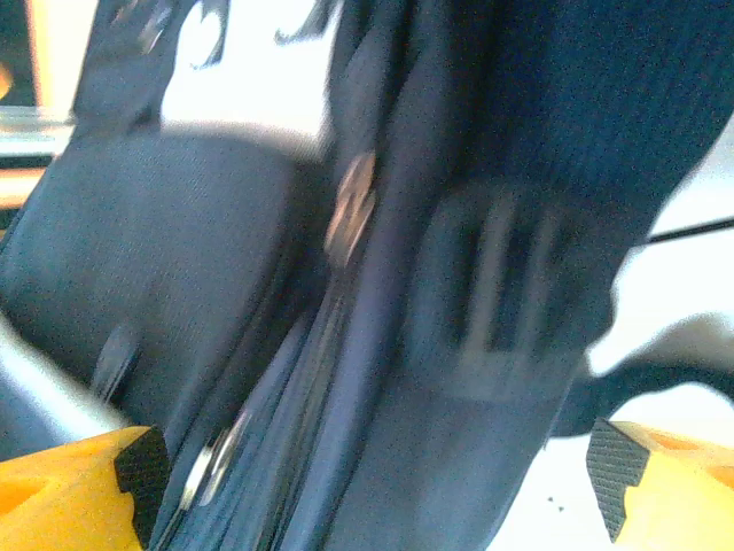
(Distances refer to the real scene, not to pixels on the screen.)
Going straight from the spot at (602, 271) to the spot at (30, 153) covers 69.2 cm.
Going straight from the spot at (662, 223) to the spot at (729, 393) covers 5.3 cm.
Going straight from the spot at (122, 487) to the spot at (70, 517) covers 1.3 cm.
Judging by eye, the spot at (729, 393) is 13.0 cm from the camera.
The range from the camera to the spot at (30, 153) is 57.8 cm.
